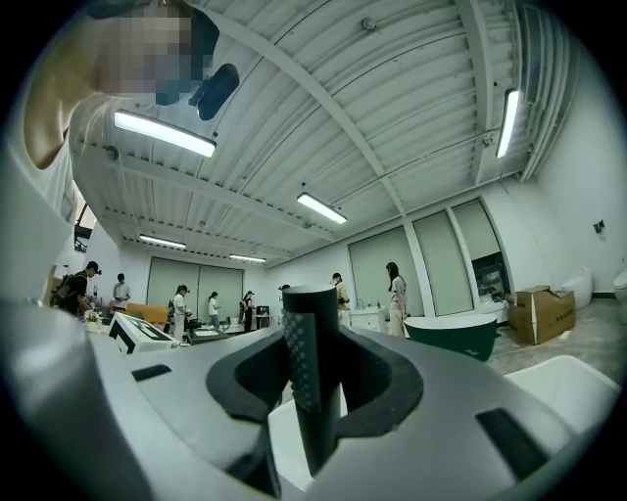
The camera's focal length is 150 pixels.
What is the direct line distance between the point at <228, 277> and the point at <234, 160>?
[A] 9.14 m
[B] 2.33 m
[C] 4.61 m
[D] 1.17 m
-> C
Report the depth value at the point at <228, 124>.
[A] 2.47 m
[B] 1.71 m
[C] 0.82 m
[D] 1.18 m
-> D
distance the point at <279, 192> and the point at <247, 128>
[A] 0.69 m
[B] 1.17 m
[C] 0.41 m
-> B
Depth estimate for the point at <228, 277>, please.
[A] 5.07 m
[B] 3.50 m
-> A
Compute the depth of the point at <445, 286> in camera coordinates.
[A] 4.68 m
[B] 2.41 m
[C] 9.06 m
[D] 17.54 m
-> B
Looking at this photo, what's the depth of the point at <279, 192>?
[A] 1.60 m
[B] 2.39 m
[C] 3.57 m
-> B
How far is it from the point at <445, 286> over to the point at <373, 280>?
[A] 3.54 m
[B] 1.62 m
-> B
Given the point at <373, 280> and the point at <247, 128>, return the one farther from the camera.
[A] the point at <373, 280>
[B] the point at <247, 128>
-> A
